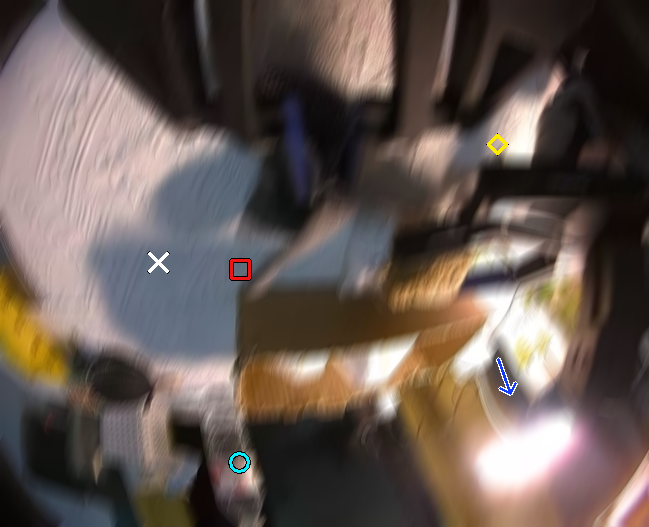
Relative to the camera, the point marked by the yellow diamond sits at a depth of 156mm.
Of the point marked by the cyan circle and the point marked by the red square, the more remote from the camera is the point marked by the cyan circle.
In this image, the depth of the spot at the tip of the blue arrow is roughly 483mm.
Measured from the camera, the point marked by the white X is 141mm away.
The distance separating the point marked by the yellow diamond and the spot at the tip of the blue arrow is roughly 674mm.
